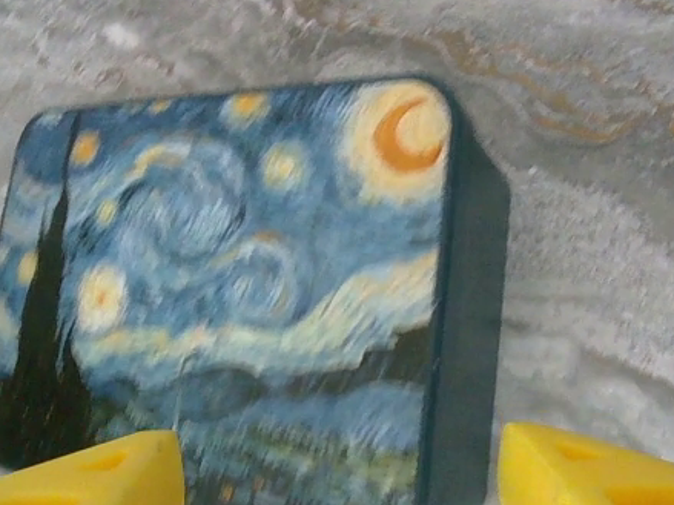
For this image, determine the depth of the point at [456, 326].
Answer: 153 mm
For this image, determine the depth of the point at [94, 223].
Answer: 200 mm
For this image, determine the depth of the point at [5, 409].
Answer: 204 mm
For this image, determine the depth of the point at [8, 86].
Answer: 368 mm
